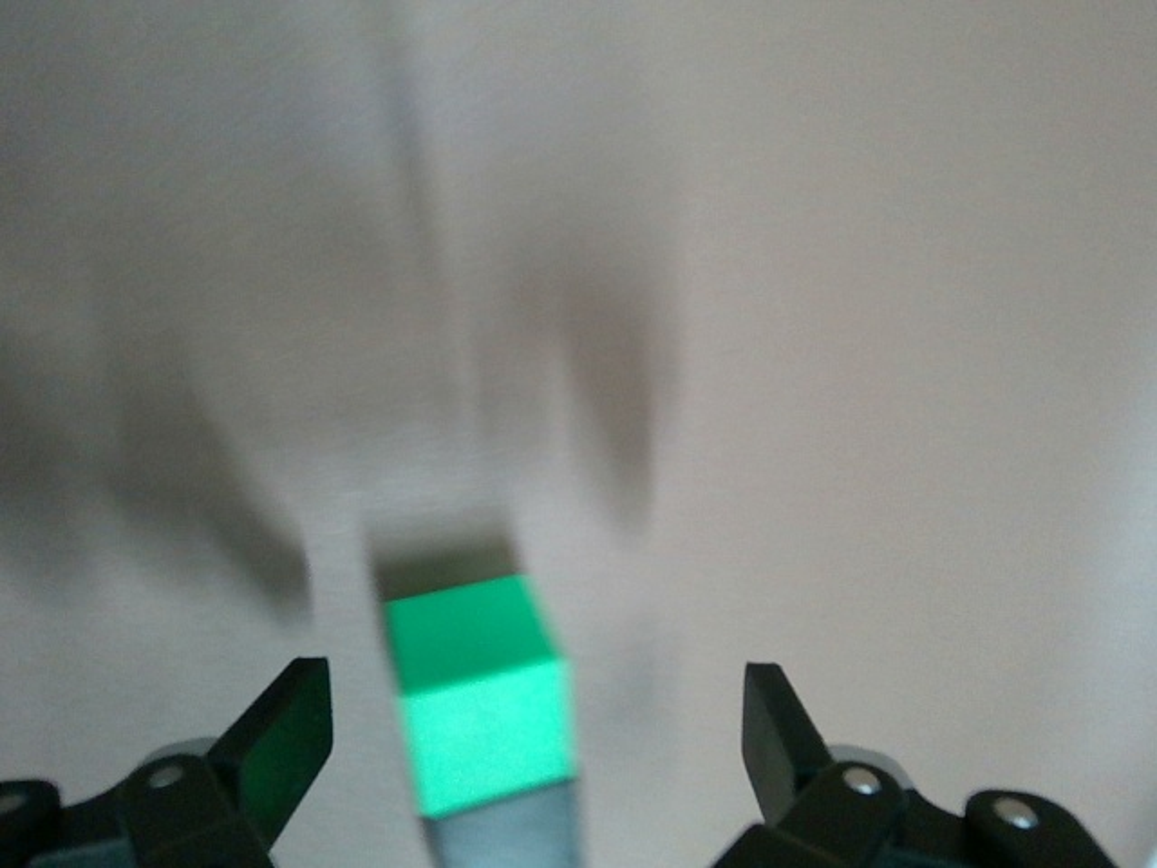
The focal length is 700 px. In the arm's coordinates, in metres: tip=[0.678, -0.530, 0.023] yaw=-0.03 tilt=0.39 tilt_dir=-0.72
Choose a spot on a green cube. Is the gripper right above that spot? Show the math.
Green cube: pixel (479, 695)
Going straight down, the gripper lands at: (540, 706)
Error right in the image ≈ -0.015 m
Error up in the image ≈ 0.017 m
Image right, in the arm's axes = (cos(yaw), sin(yaw)) = (cos(-0.03), sin(-0.03)) = (1.000, -0.030)
Image up, in the arm's axes = (-sin(yaw), cos(yaw)) = (0.030, 1.000)
Move = error right · image right + error up · image up = -0.015 · (1.000, -0.030) + 0.017 · (0.030, 1.000) = (-0.014, 0.017) m
New position = tip + move = (0.678, -0.530) + (-0.014, 0.017) = (0.664, -0.513) m
Distance to move = √((-0.014)² + 0.017²) = 0.022 m
Lined up (within 0.02 m)? 0.022 ≥ 0.02, so no
